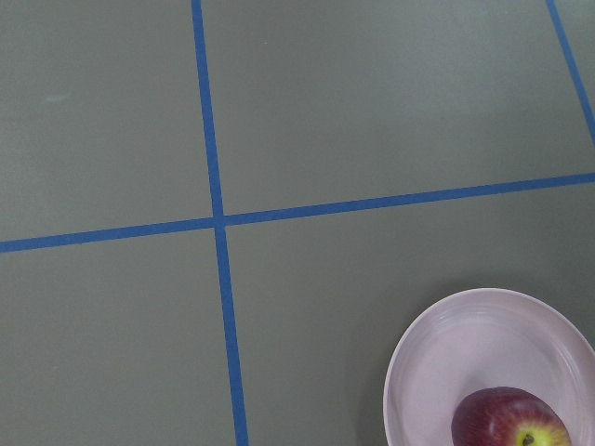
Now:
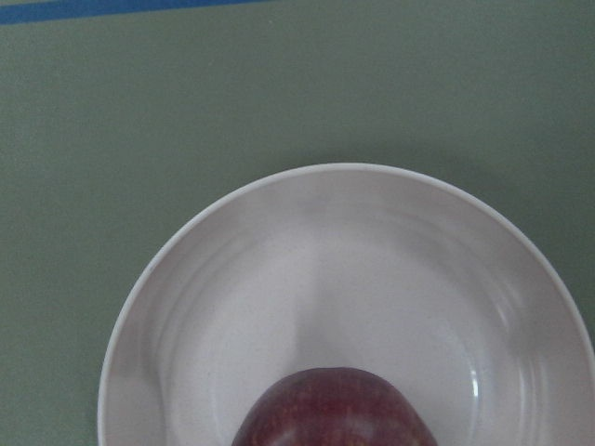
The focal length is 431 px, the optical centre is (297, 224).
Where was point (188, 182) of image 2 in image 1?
[392, 298]
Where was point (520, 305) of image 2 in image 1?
[566, 352]
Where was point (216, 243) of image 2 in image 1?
[420, 330]
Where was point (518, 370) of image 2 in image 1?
[569, 385]
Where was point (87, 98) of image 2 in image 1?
[335, 256]
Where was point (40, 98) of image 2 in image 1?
[309, 256]
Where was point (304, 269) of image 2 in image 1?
[459, 341]
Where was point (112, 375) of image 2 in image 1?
[384, 401]
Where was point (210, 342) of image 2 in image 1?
[417, 383]
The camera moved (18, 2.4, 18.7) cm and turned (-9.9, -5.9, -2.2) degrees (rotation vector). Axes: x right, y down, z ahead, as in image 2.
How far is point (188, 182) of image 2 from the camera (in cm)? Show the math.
Match in image 1: (392, 298)
Lens distortion: small
Without the rotation = (392, 298) rotated by (9.9, 5.9, 2.2) degrees = (436, 228)
Shift in x = 436 - 188 = 248 px
Pixels from centre = 436 - 297 = 139 px
Depth = (focal length × move right - pixels from centre × move ahead) / shift = (431 × 18 - 139 × 18.7) / 248 = (7758 - 2599.3) / 248 = 5158.7 / 248 = 20.8 cm
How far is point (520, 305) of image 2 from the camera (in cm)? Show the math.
Match in image 1: (566, 352)
Lens distortion: small
Without the rotation = (566, 352) rotated by (9.9, 5.9, 2.2) degrees = (616, 292)
Shift in x = 616 - 520 = 96 px
Pixels from centre = 616 - 297 = 319 px
Depth = (focal length × move right - pixels from centre × move ahead) / shift = (431 × 18 - 319 × 18.7) / 96 = (7758 - 5965.3) / 96 = 1792.7 / 96 = 18.7 cm
